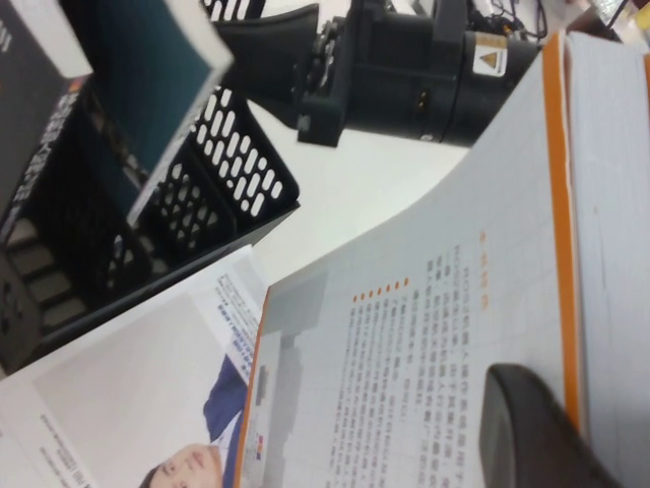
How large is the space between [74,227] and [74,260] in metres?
0.030

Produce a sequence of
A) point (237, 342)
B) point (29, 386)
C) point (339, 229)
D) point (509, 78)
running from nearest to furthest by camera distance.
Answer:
point (509, 78), point (29, 386), point (237, 342), point (339, 229)

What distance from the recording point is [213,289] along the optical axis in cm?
50.3

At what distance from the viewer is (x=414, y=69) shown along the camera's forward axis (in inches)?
12.32

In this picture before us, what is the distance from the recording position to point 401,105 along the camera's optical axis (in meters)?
0.318

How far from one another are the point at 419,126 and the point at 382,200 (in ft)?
1.458

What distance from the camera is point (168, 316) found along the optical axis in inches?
18.51

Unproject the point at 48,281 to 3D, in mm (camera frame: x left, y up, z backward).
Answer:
(209, -22, -474)

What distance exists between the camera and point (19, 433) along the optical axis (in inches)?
14.92

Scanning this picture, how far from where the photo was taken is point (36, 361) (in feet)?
1.329

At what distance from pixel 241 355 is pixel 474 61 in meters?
0.289

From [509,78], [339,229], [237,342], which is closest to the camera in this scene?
[509,78]

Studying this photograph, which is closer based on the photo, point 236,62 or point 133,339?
point 236,62

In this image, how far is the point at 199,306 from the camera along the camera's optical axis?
1.605 ft

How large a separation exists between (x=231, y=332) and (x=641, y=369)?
1.361ft

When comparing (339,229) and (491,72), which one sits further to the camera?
(339,229)

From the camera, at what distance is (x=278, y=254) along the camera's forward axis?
639mm

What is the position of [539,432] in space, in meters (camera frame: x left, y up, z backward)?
(-0.030, -0.025, -0.085)

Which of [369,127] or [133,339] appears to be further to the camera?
[133,339]

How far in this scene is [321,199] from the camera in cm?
71.3

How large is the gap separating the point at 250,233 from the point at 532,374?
1.334 feet

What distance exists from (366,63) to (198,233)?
0.271 m

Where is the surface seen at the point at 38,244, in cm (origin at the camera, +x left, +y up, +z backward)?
(22.1, 0.6, -48.3)
